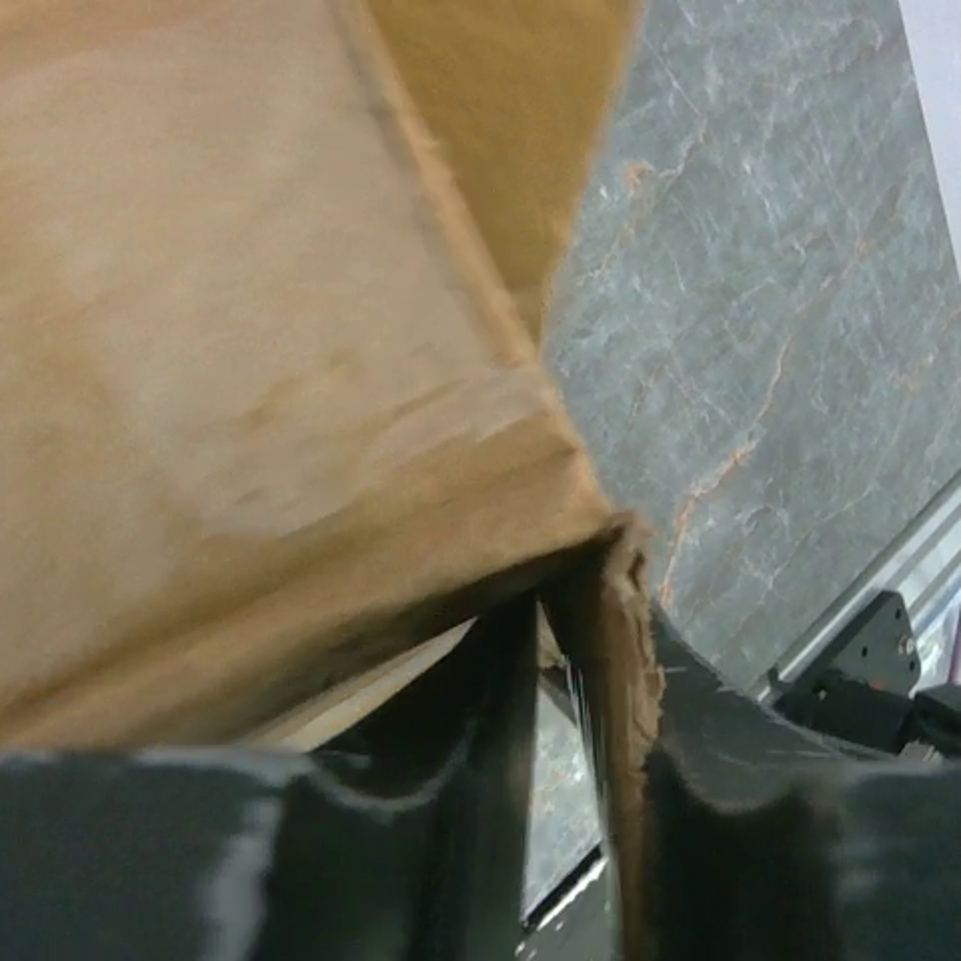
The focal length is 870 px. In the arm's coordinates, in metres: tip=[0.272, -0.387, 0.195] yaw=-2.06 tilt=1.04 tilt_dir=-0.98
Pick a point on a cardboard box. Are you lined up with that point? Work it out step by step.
Cardboard box: at (153, 451)
Going straight down, the gripper lands at: (238, 532)
Error right in the image ≈ -0.067 m
Error up in the image ≈ 0.024 m
Image right, in the arm's axes = (cos(yaw), sin(yaw)) = (cos(-2.06), sin(-2.06)) = (-0.470, -0.883)
Image up, in the arm's axes = (-sin(yaw), cos(yaw)) = (0.883, -0.470)
Move = error right × image right + error up × image up = -0.067 × (-0.470, -0.883) + 0.024 × (0.883, -0.470) = (0.053, 0.048) m
Goal = tip + move = (0.272, -0.387) + (0.053, 0.048) = (0.325, -0.339) m
Distance to move = √(0.053² + 0.048²) = 0.072 m
Lined up (within 0.02 m)? 0.072 ≥ 0.02, so no
